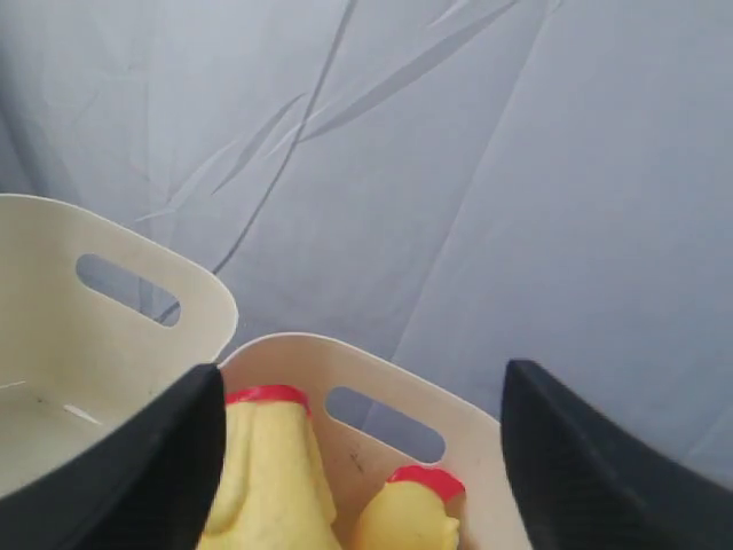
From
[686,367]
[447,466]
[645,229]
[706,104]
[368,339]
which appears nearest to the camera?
[447,466]

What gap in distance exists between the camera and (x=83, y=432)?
0.37m

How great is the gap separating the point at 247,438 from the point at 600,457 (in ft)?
0.69

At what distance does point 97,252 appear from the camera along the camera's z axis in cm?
34.9

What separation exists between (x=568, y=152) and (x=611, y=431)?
0.34m

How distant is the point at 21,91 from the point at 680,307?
23.39 inches

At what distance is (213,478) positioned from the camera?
0.11m

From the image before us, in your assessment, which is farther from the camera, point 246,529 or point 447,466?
point 447,466

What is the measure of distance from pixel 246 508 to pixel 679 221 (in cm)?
33.0

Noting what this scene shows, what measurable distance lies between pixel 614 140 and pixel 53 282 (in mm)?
377

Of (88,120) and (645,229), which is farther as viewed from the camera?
(88,120)

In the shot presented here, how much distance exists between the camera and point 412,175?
1.417ft

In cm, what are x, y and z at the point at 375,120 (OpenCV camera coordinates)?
(0.8, -9.7, 42.4)

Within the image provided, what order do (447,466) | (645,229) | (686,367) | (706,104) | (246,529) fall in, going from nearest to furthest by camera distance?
(246,529) → (447,466) → (706,104) → (645,229) → (686,367)

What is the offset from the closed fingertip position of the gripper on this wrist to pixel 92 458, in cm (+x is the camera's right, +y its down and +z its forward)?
(-3.8, -0.2, -3.9)

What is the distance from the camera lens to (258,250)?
0.50 meters

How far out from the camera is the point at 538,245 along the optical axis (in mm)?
425

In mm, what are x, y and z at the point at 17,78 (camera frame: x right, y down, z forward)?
(-321, -159, 527)

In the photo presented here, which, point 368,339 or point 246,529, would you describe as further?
point 368,339

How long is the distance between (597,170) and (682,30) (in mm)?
96

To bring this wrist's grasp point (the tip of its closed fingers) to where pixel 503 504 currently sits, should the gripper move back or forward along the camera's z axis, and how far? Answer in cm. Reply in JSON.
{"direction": "forward", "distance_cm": 17.0}

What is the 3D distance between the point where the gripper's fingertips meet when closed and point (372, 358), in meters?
0.20

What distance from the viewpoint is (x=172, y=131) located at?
486 millimetres

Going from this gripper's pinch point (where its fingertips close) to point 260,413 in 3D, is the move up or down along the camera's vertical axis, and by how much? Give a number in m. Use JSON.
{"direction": "down", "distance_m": 0.046}

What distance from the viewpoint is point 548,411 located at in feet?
0.30

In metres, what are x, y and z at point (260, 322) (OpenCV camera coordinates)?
(-0.099, 0.069, 0.536)

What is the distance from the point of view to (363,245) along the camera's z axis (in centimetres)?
47.0
